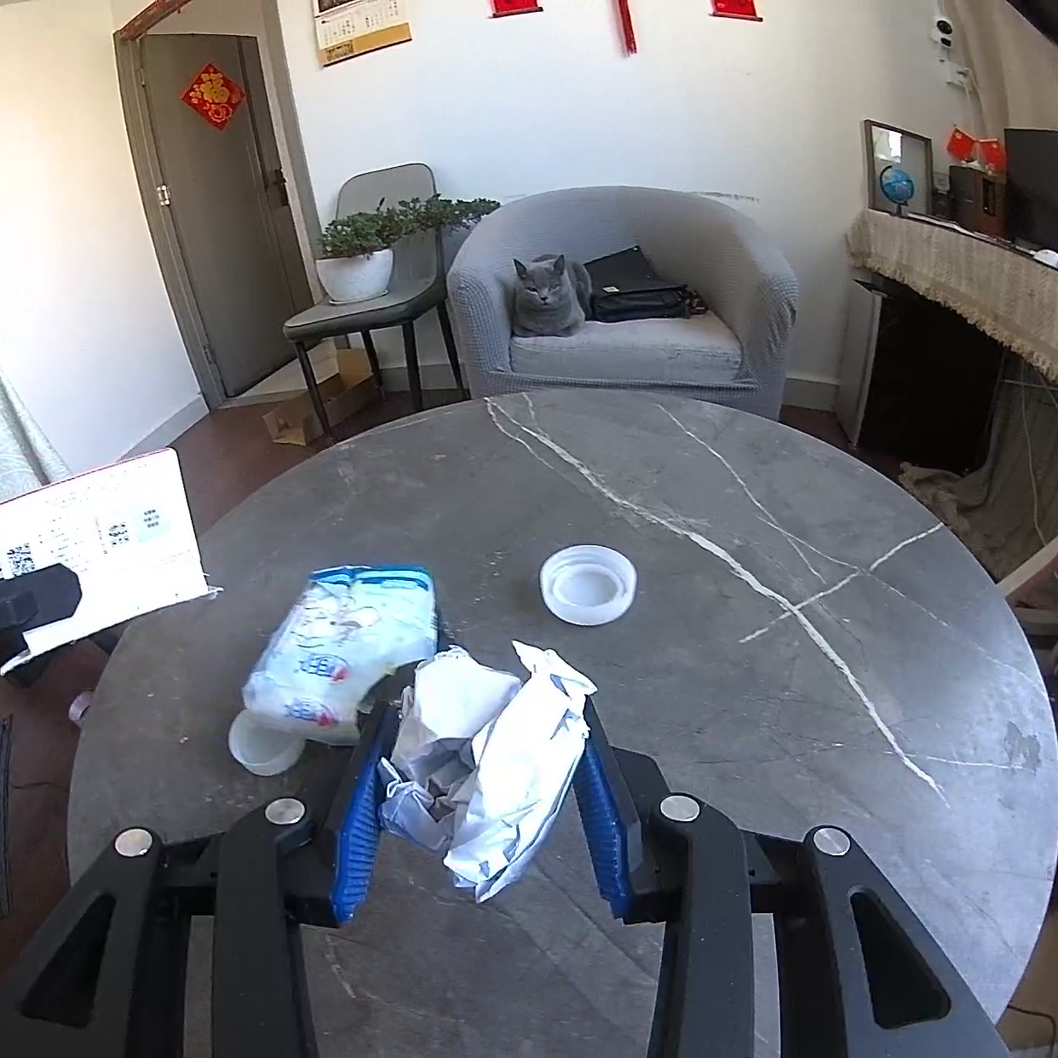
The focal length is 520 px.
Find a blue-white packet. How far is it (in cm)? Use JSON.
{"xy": [345, 652], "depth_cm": 16.9}
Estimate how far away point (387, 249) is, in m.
1.229
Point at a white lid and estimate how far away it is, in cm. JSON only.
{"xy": [589, 586], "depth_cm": 22.7}
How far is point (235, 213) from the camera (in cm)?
190.4
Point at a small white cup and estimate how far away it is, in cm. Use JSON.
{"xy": [263, 743], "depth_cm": 18.6}
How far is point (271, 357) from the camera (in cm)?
240.7
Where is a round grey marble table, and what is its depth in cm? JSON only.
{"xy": [694, 527], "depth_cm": 25.0}
